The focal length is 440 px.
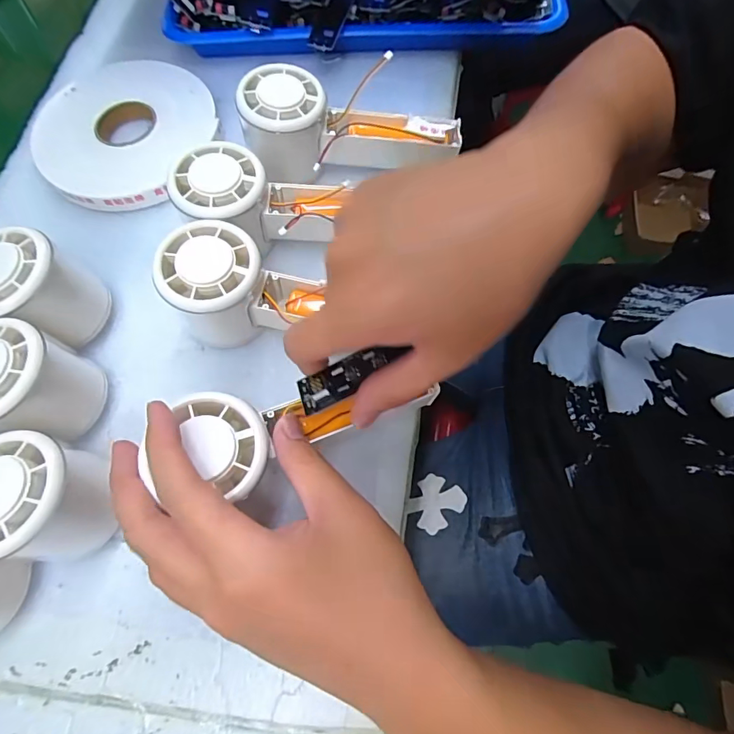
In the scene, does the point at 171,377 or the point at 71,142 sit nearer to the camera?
the point at 171,377

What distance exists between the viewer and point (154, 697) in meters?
0.218

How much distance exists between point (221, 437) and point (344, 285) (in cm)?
9.7

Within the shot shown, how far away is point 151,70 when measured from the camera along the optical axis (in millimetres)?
360

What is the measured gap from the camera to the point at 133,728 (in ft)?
0.704

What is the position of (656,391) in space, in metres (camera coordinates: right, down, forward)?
(0.200, 0.017, 0.306)

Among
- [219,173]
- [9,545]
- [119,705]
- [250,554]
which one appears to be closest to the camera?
[250,554]

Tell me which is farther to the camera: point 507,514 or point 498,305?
point 507,514

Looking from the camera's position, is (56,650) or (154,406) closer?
(154,406)

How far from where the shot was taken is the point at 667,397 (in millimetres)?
299

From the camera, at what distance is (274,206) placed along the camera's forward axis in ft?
0.938

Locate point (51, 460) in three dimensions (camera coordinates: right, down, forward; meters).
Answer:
(-0.148, 0.044, 0.208)

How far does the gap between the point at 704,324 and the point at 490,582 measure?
0.837ft

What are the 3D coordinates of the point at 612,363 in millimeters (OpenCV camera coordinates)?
(184, -3, 333)

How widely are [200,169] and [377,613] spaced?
25.5cm

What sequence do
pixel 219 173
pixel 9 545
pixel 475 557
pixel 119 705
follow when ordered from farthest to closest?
pixel 475 557 > pixel 219 173 > pixel 119 705 > pixel 9 545

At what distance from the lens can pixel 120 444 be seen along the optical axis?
0.209m

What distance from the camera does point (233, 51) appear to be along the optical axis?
37.9 cm

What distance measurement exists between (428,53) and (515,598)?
0.474 meters

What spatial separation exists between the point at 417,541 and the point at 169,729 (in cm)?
22.9

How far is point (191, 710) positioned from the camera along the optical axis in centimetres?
21.6

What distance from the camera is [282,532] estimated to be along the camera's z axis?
0.178 meters

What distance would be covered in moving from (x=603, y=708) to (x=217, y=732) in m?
0.192
